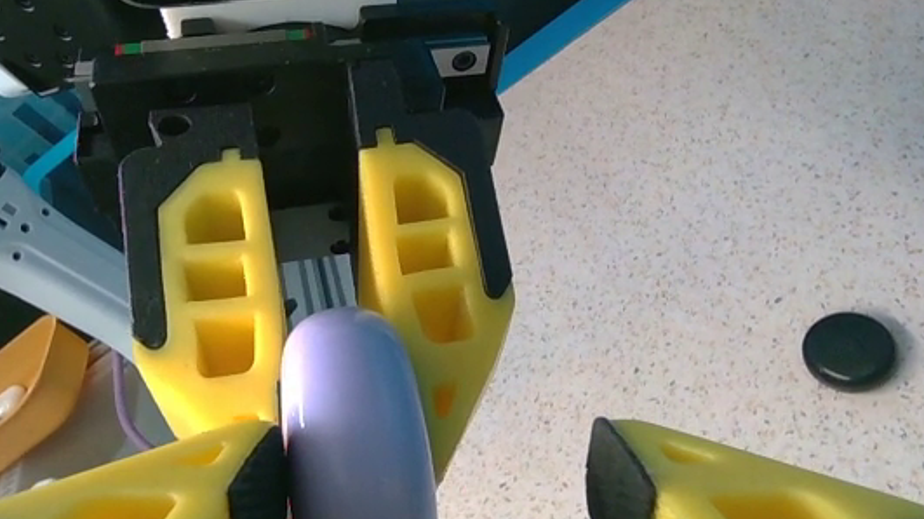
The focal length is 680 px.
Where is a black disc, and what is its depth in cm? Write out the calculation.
Location: (848, 345)
Opposite edges: (850, 314), (850, 390)
Size in pixels = 390 - 314 = 76 px
Actual size ≈ 4.6 cm
Distance from the camera = focal length × actual size / size in pixels = 680 × 4.6 / 76 = 41.2 cm
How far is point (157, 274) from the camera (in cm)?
11.8
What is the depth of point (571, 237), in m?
0.587
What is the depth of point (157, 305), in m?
0.116
